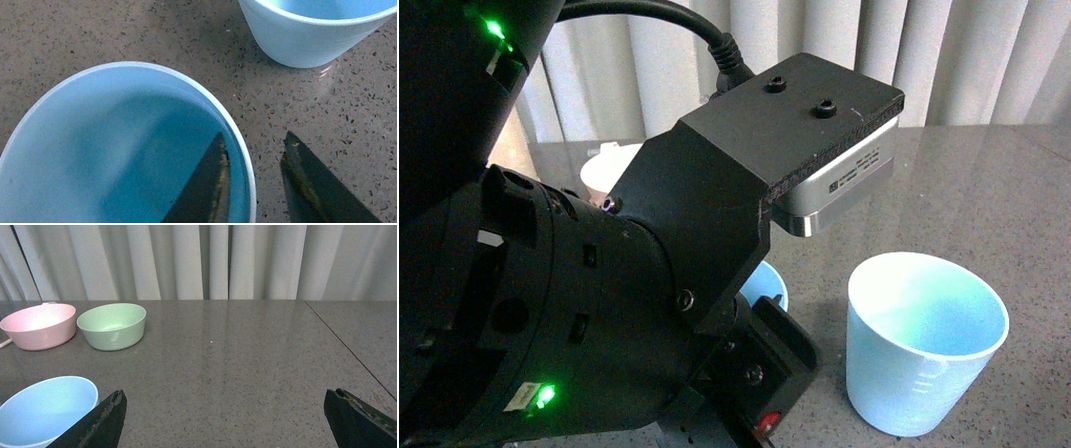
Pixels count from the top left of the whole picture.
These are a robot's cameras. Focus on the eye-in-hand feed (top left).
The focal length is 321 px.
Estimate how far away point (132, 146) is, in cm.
15.6
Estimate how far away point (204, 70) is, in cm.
18.4
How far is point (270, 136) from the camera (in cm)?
17.0
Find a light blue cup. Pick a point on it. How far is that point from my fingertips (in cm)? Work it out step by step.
Where the fingertips would meet: at (247, 136), depth ≈ 10.2 cm
Light blue cup: at (108, 168), depth ≈ 14.2 cm
Forward = object depth - fingertip depth = 14.2 - 10.2 = 4.0 cm
Right of the fingertips ≈ -5.8 cm
Down from the fingertips ≈ 2.3 cm
Straight-line distance = √(forward² + right² + down²) = √(4.0² + (-5.8)² + 2.3²) = 7.4 cm
